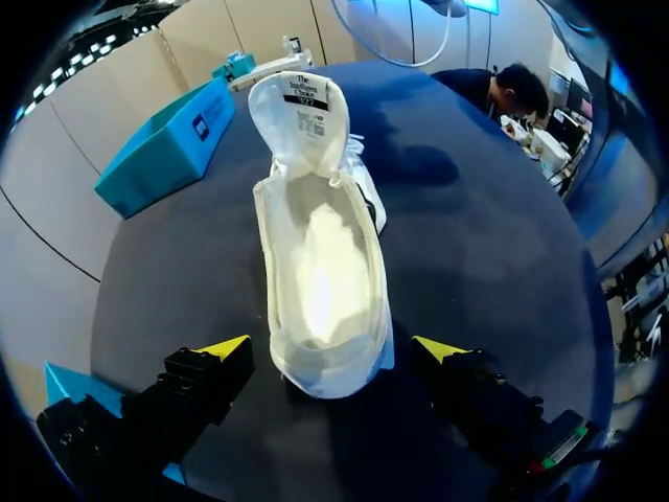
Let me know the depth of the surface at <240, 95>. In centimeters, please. 63.3 cm.
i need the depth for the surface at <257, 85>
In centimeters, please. 10.9 cm.
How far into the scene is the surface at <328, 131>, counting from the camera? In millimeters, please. 136 mm.
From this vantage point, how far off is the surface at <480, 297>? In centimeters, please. 18.5 cm.
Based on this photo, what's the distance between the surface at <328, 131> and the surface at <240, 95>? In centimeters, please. 80.8 cm.
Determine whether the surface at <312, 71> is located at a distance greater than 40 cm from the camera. Yep.
